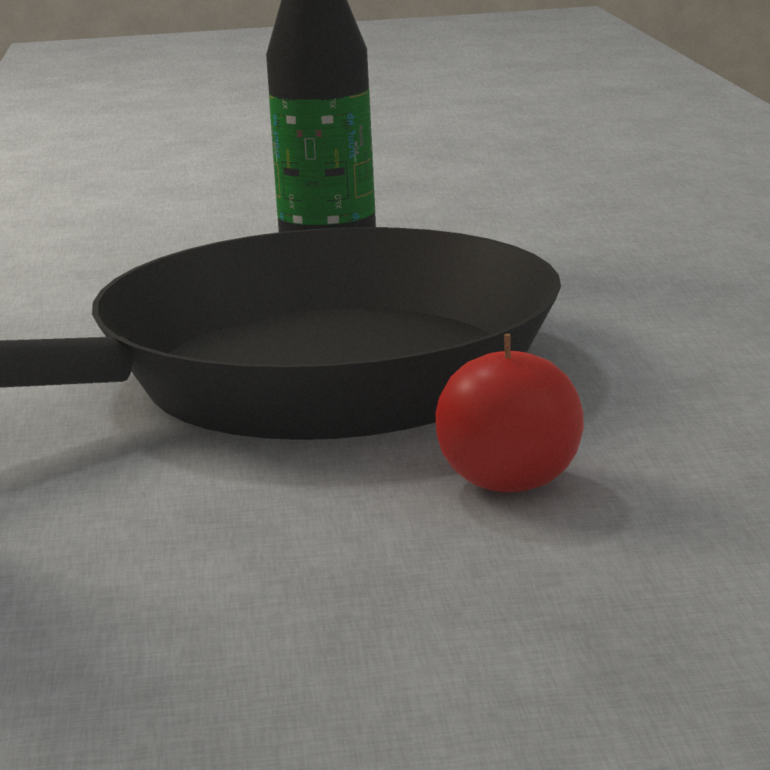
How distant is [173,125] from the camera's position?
4.996 feet

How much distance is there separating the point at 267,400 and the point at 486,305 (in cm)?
19.3

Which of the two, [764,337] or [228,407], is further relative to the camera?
[764,337]

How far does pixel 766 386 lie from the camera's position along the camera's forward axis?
2.766 feet

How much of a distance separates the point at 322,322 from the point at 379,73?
2.679 feet

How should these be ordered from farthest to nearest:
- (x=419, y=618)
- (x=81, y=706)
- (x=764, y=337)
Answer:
(x=764, y=337)
(x=419, y=618)
(x=81, y=706)

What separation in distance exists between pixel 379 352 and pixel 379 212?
0.31m

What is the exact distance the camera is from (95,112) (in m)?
1.60

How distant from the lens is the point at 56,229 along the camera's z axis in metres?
1.20

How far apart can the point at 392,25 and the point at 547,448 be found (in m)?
1.40

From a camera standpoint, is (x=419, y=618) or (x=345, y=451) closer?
(x=419, y=618)

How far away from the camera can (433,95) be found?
1.60 meters

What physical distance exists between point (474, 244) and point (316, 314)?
9.9cm

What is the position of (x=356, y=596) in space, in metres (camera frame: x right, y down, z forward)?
(-0.011, 0.081, 0.652)

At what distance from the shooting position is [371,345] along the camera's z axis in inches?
36.10

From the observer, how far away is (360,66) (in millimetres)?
1001

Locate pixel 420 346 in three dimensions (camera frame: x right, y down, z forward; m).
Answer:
(0.019, -0.021, 0.912)

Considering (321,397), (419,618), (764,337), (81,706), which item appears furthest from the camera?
(764,337)

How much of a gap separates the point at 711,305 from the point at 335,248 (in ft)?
0.71

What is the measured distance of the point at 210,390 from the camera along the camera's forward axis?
31.24 inches

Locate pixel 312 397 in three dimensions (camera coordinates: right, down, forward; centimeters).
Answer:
(-3.3, 0.6, 78.2)

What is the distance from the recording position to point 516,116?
1491mm
